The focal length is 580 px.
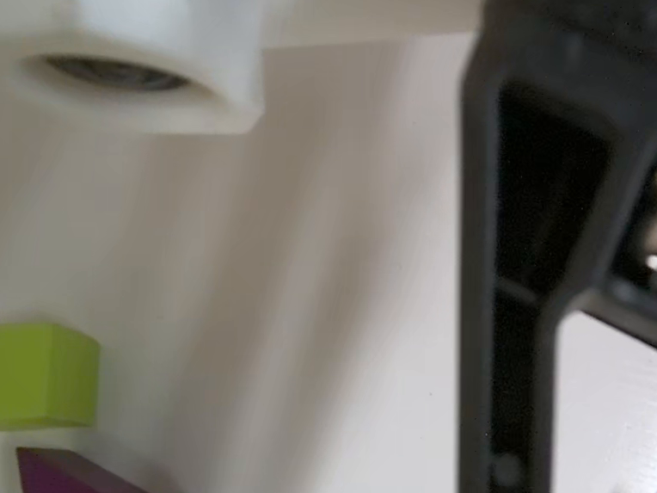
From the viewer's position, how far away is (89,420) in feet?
0.779

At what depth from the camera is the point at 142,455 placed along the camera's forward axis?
0.767 ft

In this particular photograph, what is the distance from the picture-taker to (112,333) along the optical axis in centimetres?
25.0

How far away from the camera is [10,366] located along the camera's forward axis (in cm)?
22.2

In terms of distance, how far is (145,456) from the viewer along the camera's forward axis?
0.233 meters
